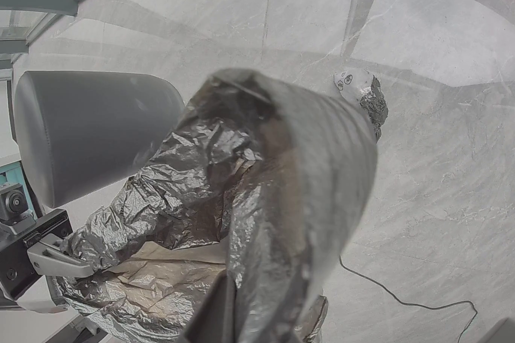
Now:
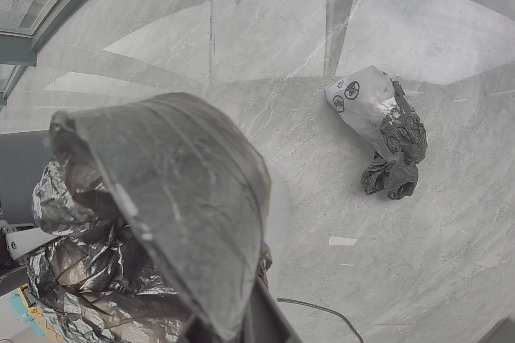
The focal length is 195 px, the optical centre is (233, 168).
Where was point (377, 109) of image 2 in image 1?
[359, 92]
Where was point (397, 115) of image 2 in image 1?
[370, 96]
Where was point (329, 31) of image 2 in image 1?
[345, 39]
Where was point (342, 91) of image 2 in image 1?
[343, 78]
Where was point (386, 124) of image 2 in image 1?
[363, 100]
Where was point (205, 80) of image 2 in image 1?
[258, 55]
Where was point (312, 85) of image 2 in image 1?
[327, 71]
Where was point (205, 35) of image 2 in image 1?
[261, 23]
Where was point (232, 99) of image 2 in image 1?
[275, 71]
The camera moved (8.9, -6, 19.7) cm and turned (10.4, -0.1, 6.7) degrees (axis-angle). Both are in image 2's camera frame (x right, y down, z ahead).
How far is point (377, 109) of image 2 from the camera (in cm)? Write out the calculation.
Same point in image 1: (359, 92)
Lens distortion: too large to triangulate
Depth by eye ≈ 19.2 cm
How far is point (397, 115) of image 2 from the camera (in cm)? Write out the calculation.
Same point in image 1: (370, 96)
Lens distortion: too large to triangulate
Depth by eye ≈ 18.1 cm
